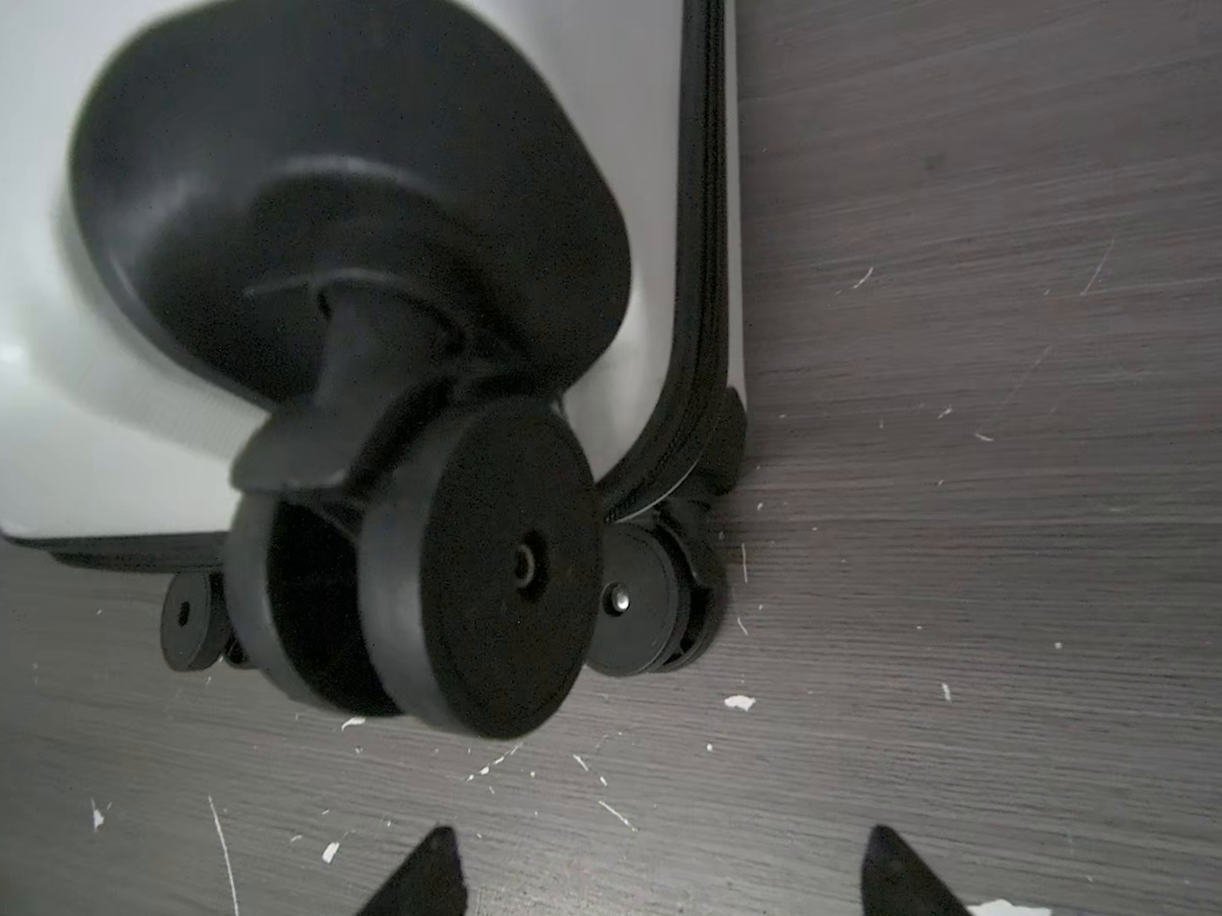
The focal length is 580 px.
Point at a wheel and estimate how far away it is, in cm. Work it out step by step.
Position in the image: (481, 566)
Endpoints: (474, 415), (487, 737)
Size in the image = √((487 − 474)² + (737 − 415)²) = 322 px
Real size ≈ 4.7 cm
Depth = focal length × real size / size in the image = 580 × 4.7 / 322 = 8.5 cm
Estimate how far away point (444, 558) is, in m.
0.084
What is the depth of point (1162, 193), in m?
0.237
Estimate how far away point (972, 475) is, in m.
0.237
